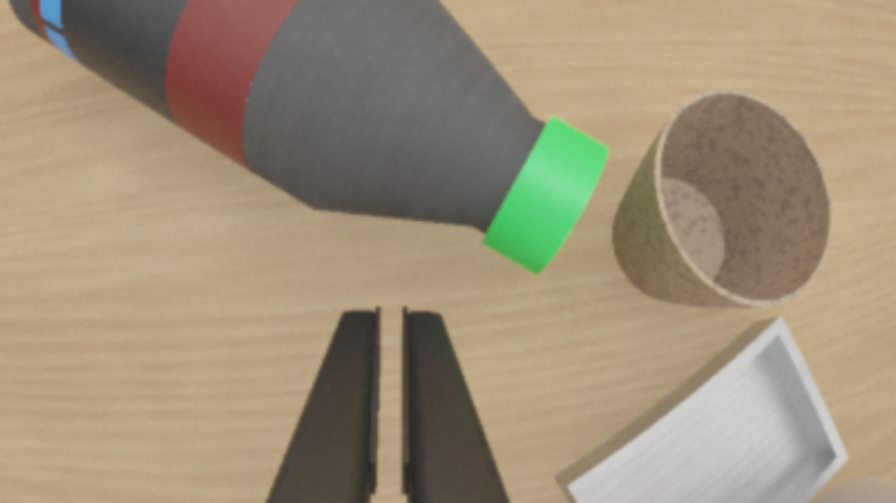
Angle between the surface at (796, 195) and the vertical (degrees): 7 degrees
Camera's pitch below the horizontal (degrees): 77 degrees
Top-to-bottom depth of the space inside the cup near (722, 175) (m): 0.04 meters
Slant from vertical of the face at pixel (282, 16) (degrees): 81 degrees
